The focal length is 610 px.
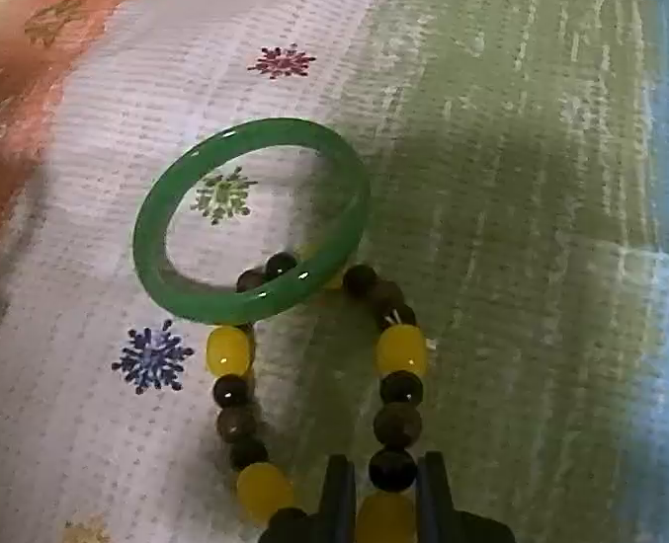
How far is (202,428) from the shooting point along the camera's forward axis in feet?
0.51

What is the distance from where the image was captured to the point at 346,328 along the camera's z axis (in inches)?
6.42

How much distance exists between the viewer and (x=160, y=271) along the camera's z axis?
18.1 cm

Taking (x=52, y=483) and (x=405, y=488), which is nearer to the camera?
(x=405, y=488)

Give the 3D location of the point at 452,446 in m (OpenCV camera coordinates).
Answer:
(0.029, 0.043, 0.144)

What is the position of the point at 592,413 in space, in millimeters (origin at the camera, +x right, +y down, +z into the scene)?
(66, 36, 142)

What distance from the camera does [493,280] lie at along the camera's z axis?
163 millimetres

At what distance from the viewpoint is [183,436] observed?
0.16 meters

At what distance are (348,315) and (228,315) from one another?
0.108 feet

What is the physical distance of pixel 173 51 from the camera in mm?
227

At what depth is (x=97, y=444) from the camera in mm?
158

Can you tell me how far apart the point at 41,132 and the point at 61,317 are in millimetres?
88

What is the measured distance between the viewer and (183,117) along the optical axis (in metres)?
0.21

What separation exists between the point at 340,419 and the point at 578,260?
8.0 centimetres

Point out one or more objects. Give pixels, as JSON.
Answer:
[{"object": "yellow-and-brown bead bracelet", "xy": [325, 383]}, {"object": "smooth green bangle", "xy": [251, 220]}]

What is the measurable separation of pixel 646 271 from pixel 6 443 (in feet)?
0.65

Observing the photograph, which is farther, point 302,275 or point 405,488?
point 302,275
